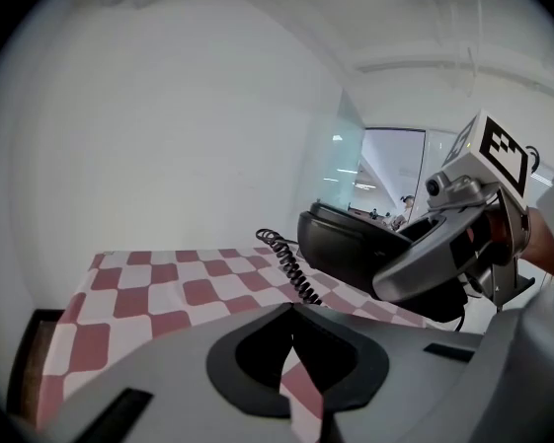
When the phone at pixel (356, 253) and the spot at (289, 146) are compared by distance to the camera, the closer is the phone at pixel (356, 253).
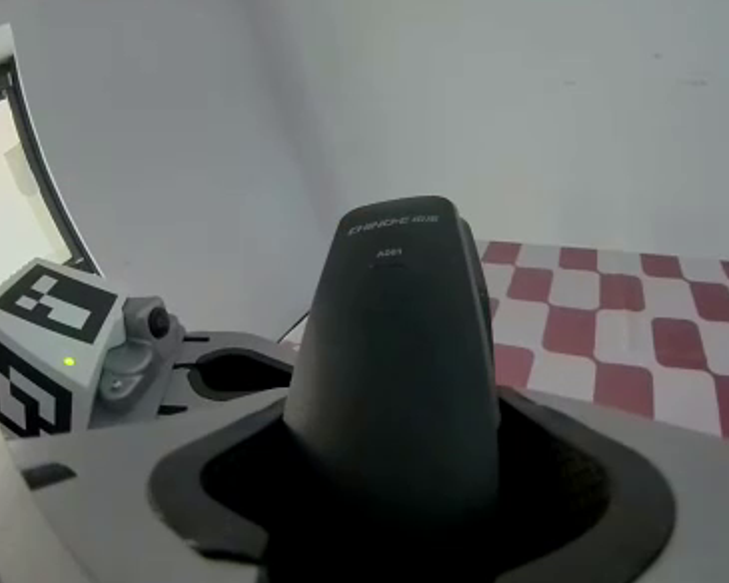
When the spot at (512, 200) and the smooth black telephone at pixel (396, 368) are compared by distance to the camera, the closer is the smooth black telephone at pixel (396, 368).
